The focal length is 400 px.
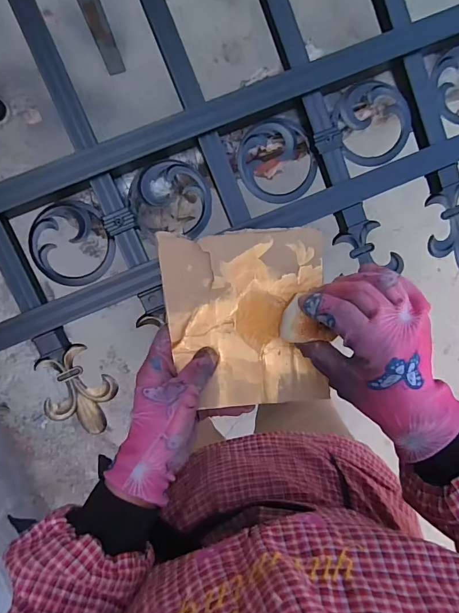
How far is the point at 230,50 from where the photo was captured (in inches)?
45.46

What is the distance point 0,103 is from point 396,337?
1.267 metres

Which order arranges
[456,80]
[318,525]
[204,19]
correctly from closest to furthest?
[318,525], [456,80], [204,19]

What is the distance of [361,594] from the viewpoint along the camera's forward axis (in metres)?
0.220

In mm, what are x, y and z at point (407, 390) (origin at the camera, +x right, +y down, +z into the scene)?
(126, 60, 274)

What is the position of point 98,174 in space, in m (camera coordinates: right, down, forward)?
(-0.150, -0.151, 0.467)

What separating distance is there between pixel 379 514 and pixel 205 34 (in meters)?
1.253

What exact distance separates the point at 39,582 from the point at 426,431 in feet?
0.947

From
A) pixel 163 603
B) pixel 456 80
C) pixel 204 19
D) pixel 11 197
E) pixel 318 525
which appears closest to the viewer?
pixel 163 603

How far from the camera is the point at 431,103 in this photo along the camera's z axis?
492mm

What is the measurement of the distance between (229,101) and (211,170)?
0.079 m

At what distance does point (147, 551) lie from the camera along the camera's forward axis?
0.308 metres

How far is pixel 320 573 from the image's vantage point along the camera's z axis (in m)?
0.233

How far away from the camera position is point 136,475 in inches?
11.56

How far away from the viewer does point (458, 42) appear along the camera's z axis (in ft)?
1.603

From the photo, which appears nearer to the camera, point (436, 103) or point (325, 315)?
point (325, 315)

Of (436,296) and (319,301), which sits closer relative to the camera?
(319,301)

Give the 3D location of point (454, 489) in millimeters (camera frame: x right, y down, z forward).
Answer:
(163, 132, 275)

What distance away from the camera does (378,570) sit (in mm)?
234

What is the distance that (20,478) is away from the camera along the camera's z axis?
3.809 feet

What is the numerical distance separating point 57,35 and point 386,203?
1041 millimetres

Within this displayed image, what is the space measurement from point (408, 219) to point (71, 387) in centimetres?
108.4

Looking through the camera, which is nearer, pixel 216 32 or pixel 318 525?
pixel 318 525
